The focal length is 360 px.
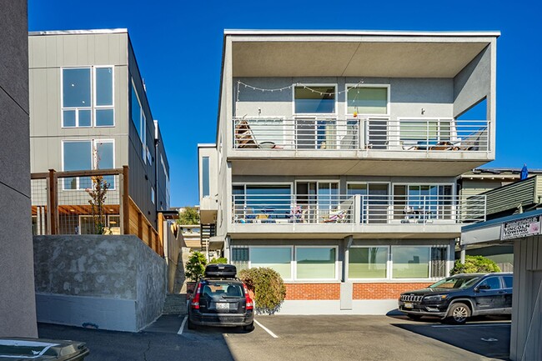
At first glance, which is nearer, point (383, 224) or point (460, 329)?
point (460, 329)

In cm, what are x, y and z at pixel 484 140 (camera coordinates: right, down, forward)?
(773, -145, 1288)

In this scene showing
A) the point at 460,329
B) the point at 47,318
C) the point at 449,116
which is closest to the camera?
the point at 47,318

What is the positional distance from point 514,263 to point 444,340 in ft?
8.74

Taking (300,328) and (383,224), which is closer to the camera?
(300,328)

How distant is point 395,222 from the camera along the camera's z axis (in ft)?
44.8

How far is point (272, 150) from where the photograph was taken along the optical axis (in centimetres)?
1238

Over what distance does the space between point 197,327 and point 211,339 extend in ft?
4.51

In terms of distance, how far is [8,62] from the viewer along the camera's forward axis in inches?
204

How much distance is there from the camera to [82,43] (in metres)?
15.6

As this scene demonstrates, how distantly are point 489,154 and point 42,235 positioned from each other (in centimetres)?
1369

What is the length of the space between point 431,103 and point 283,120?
665cm

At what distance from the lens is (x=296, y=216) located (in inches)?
519

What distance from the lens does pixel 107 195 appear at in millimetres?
13828

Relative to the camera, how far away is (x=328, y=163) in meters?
13.0

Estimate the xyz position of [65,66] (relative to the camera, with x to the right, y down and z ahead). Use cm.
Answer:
(-900, -500, 1561)

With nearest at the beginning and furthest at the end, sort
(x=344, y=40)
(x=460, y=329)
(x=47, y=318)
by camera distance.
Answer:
(x=47, y=318) < (x=460, y=329) < (x=344, y=40)

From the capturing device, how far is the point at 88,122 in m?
15.8

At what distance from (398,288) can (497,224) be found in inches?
316

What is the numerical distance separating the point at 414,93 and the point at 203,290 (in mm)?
11315

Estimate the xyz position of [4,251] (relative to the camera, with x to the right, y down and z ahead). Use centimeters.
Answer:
(-362, 96, 484)

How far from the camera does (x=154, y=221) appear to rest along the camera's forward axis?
79.9ft

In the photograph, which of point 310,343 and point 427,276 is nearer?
point 310,343
